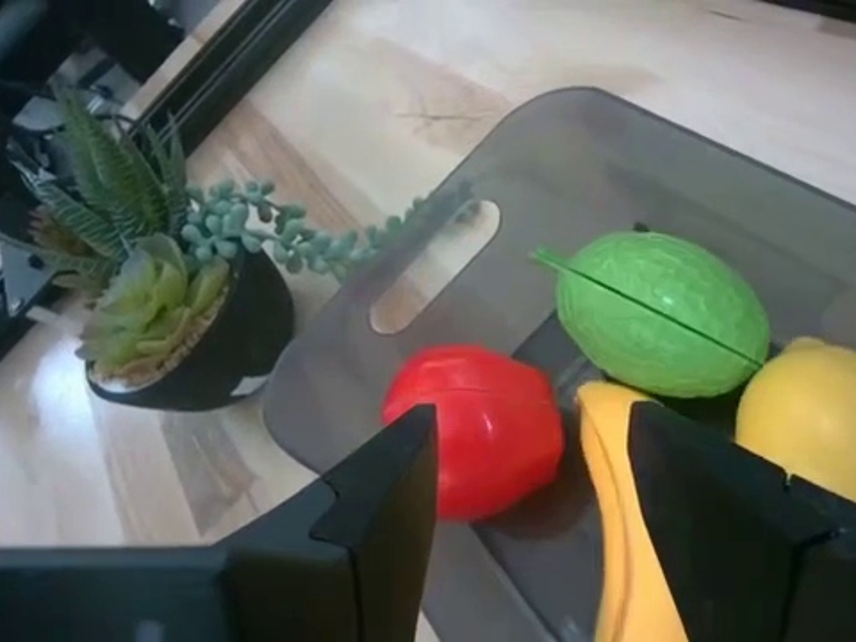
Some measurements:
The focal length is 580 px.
Query: Is 6 centimeters more than the distance from the fingertips to the yellow lemon located at column 828, row 418?
(A) No
(B) Yes
Result: (A) No
